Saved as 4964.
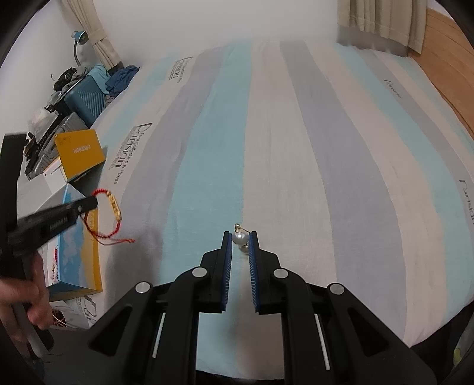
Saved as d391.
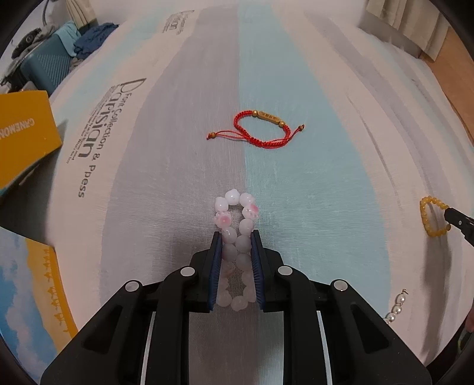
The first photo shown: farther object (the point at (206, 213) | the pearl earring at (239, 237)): The point at (206, 213)
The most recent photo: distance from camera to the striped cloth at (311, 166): 7.1 inches
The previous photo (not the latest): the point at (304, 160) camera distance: 13.7 inches
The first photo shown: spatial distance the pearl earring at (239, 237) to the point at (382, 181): 13.2 inches
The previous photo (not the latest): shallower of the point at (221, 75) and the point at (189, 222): The point at (189, 222)
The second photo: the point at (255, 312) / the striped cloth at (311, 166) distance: 6.0 inches
